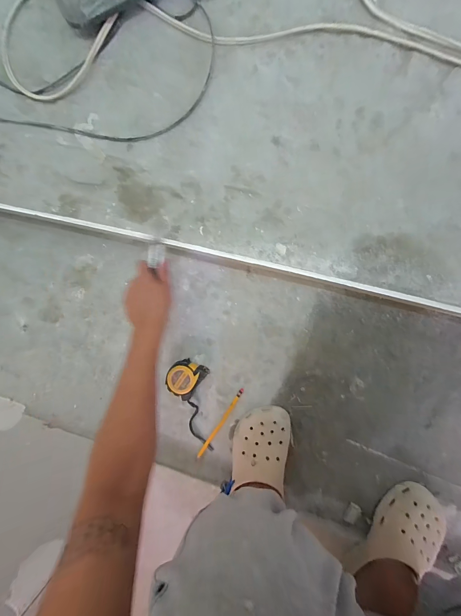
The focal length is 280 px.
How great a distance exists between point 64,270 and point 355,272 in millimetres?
634

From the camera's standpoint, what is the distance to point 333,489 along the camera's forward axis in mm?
575

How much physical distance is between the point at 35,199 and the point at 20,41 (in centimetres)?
35.8

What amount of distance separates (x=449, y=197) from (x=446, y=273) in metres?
0.147

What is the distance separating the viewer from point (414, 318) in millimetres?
550

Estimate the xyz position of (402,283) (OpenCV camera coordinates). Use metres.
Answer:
(0.340, -0.049, 0.556)

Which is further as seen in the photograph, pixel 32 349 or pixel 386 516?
pixel 32 349

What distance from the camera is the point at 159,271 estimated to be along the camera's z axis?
1.657 feet

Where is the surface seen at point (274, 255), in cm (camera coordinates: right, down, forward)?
(9.2, -11.0, 58.6)

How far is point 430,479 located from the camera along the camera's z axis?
548 millimetres

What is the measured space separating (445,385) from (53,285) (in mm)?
850

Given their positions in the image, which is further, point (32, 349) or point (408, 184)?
point (32, 349)

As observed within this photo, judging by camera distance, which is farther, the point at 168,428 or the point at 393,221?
the point at 168,428

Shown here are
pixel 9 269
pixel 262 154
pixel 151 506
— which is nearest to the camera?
pixel 151 506

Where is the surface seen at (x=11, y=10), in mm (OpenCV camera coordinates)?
(-502, -682, 643)

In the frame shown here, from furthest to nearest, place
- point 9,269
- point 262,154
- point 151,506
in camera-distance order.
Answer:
point 9,269, point 262,154, point 151,506

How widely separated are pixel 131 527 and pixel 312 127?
722 millimetres

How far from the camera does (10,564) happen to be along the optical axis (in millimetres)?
331

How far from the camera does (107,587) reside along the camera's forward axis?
256 millimetres

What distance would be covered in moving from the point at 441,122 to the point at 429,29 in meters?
0.204

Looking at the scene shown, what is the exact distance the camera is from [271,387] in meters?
0.592

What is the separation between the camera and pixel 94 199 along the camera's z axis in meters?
0.631

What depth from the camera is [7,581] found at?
1.065 ft
